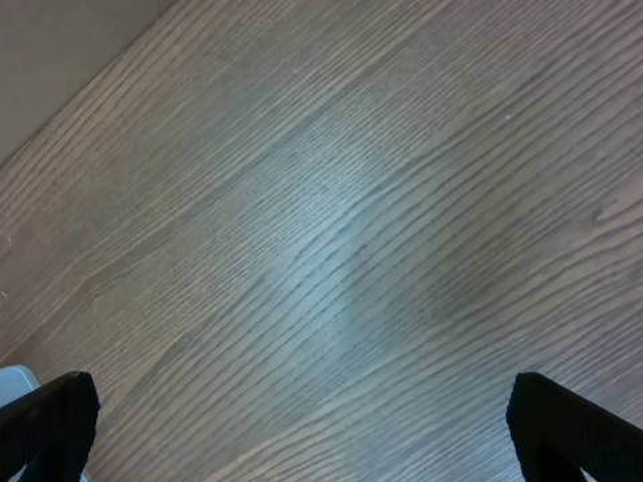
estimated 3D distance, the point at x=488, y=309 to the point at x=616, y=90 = 19 centimetres
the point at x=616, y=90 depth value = 34 centimetres
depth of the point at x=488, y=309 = 36 centimetres
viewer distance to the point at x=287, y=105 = 38 centimetres
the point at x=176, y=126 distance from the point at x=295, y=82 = 12 centimetres
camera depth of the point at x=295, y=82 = 38 centimetres
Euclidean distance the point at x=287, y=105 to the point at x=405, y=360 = 24 centimetres
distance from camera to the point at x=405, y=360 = 37 centimetres
